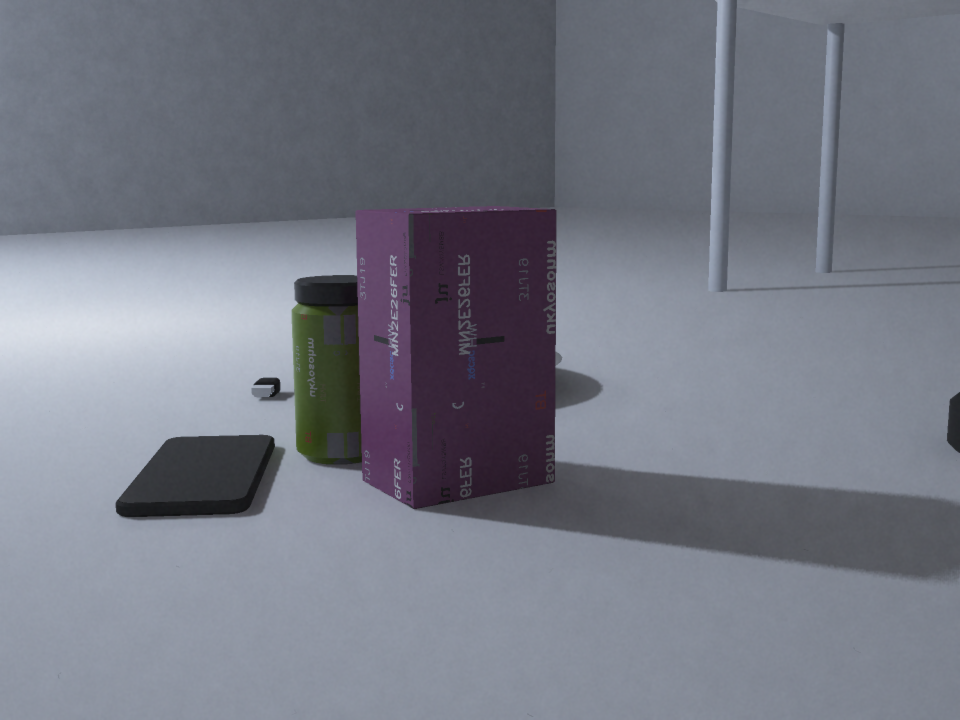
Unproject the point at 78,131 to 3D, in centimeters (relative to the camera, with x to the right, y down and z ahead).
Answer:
(-122.0, -69.4, 328.6)

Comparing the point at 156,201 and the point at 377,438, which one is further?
the point at 156,201

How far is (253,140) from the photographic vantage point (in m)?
3.766

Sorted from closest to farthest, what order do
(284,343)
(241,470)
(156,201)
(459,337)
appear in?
(459,337) → (241,470) → (284,343) → (156,201)

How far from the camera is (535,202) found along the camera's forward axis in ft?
16.289

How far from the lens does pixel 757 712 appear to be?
1.262 ft

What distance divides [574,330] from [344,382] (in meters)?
0.619

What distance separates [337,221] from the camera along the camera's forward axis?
3846mm

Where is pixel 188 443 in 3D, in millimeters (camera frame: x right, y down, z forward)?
(-197, 56, 731)

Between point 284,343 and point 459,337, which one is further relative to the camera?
point 284,343

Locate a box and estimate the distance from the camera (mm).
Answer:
(456, 350), 613 mm

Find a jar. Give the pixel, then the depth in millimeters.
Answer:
(327, 369), 690 millimeters

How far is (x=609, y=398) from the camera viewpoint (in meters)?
0.904

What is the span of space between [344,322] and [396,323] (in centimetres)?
8.6

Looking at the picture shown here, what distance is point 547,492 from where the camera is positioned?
2.116 ft

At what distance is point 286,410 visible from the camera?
866mm

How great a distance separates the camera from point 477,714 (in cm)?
38.4

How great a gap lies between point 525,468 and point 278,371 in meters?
0.443

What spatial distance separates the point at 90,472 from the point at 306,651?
0.317 metres
